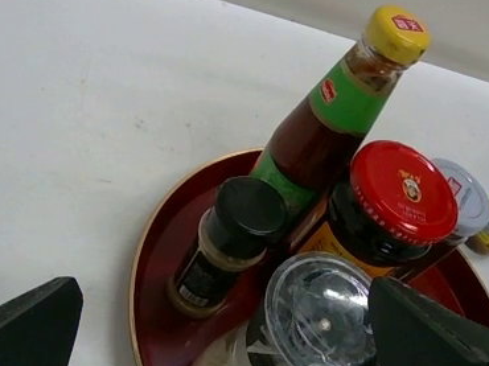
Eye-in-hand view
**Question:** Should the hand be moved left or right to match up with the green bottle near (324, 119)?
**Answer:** right

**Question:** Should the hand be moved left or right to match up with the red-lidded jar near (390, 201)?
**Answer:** right

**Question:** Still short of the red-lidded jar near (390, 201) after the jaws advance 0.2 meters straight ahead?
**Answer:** no

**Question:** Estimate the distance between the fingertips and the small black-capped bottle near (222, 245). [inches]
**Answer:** ~4.9 inches

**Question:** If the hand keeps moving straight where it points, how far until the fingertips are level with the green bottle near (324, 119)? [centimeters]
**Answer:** ~15.3 centimeters

